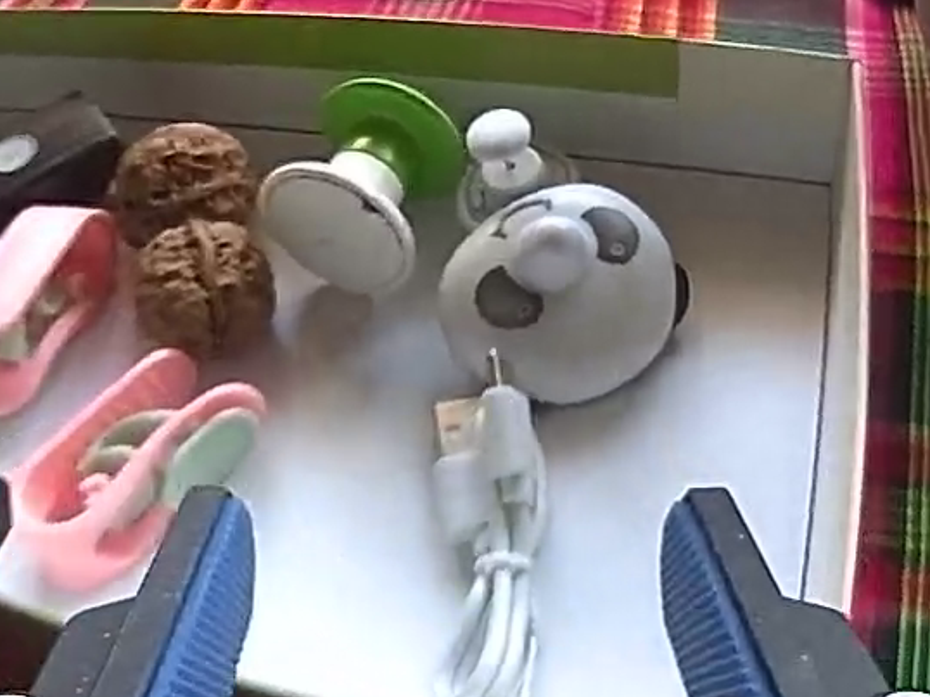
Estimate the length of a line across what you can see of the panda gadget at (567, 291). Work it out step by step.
Actual span ≈ 4.2 cm
Edge pixels: (462, 239), (668, 342)
Span in the image = √((668 − 462)² + (342 − 239)²) = 230 px
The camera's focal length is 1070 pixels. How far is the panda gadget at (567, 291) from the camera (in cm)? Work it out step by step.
Depth = focal length × actual span / span in the image = 1070 × 4.2 / 230 = 19.5 cm
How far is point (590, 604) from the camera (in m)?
0.164
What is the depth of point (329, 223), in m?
0.204
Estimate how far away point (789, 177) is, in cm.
22.3
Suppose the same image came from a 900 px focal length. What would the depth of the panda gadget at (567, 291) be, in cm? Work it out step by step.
Depth = focal length × actual span / span in the image = 900 × 4.2 / 230 = 16.4 cm
